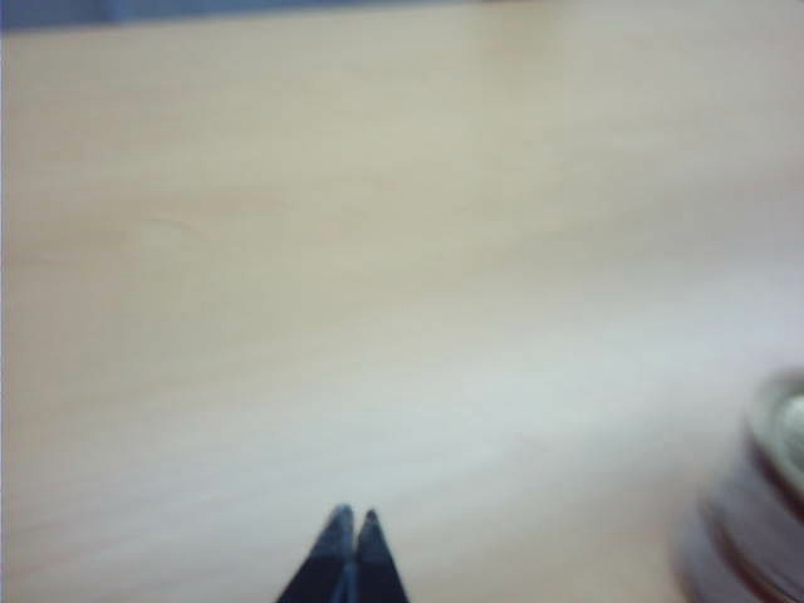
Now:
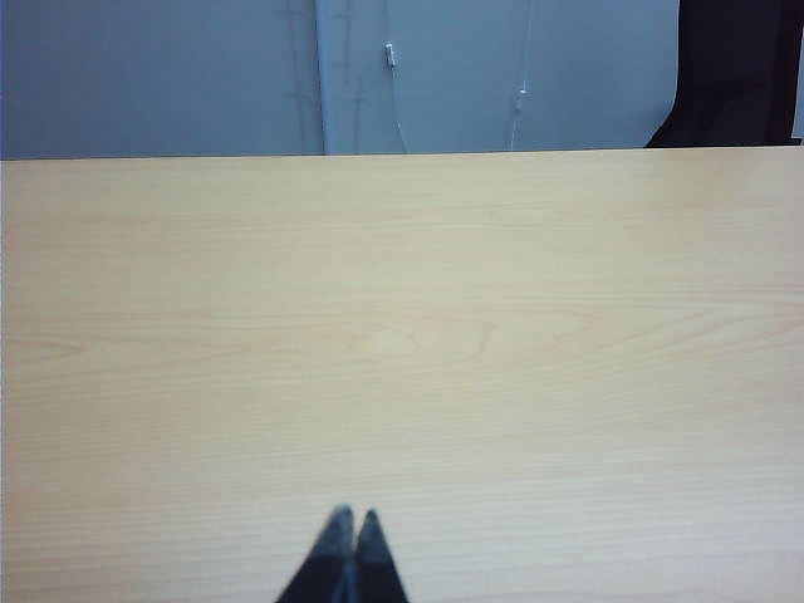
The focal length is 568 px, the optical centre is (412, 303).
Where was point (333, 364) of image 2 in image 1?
[100, 269]
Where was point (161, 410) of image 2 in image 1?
out of view
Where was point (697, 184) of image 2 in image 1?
[510, 39]
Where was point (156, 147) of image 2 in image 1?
out of view
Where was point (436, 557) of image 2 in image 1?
[219, 452]
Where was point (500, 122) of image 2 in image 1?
out of view
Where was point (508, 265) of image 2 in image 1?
[311, 139]
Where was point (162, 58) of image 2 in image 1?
out of view
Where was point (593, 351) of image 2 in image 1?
[398, 217]
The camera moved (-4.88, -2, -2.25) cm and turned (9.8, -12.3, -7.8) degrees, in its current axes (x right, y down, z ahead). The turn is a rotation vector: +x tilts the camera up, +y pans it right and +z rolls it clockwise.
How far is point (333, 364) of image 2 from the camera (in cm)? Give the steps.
Same point in image 1: (100, 269)
Lens distortion: small
Without the rotation = (100, 269) rotated by (-9.8, 12.3, 7.8) degrees = (244, 335)
Disparity in x = 244 − 333 = -89 px
Pixels from centre = 244 − 412 = -168 px
Depth = (focal length × move right − pixels from centre × move ahead) ÷ disparity = (568 × (-4.88) − (-168) × (-2.25)) ÷ (-89) = (-2771.84 − 378) ÷ (-89) = -3149.84 ÷ (-89) = 35.4 cm
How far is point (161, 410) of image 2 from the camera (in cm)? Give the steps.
Same point in image 1: out of view, so can't triangulate
Depth by eye ≈ 32.7 cm
